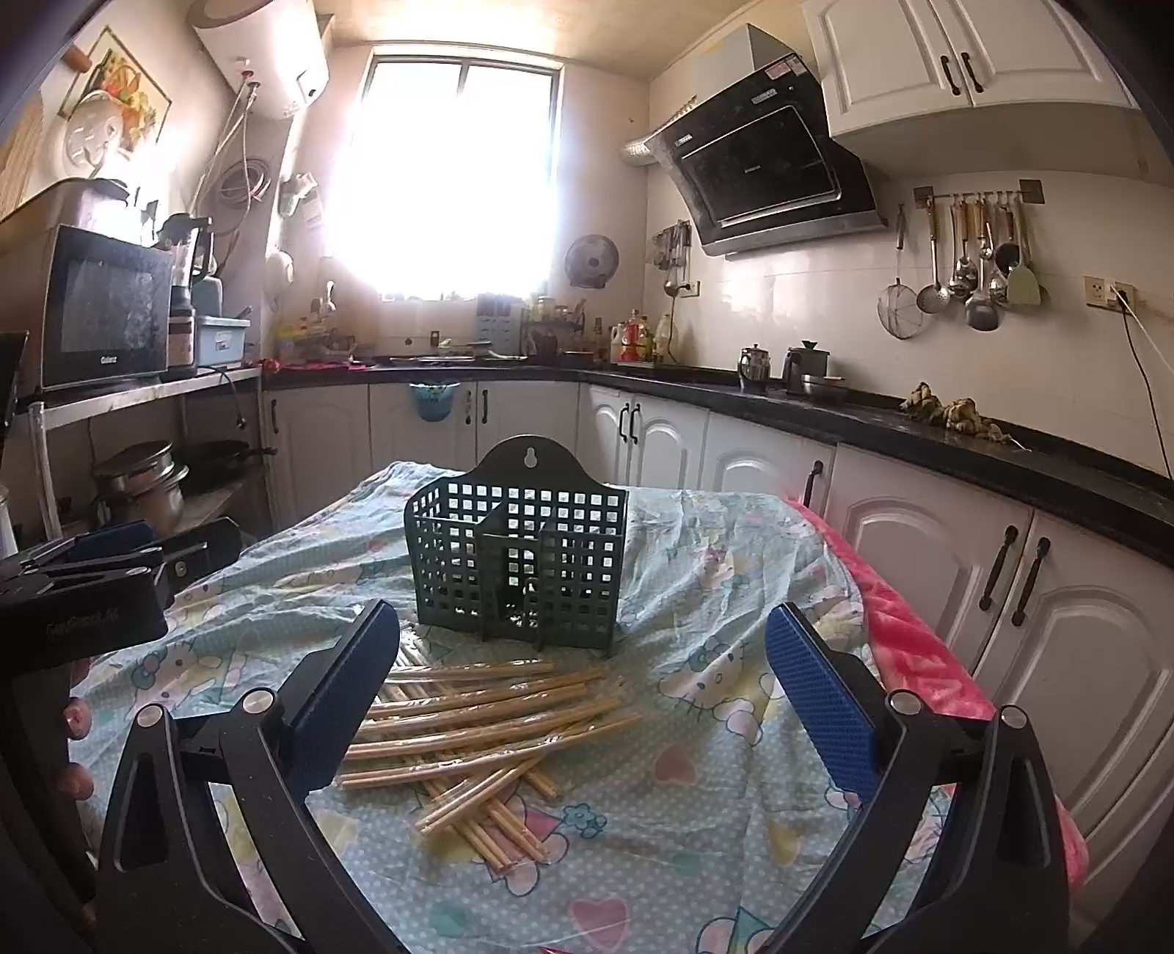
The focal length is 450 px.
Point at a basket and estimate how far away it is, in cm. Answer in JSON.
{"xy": [515, 544], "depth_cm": 33.8}
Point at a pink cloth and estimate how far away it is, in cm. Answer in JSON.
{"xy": [915, 660], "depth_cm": 31.2}
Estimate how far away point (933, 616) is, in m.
0.52
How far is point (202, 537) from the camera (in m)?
0.12
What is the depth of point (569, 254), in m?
2.13
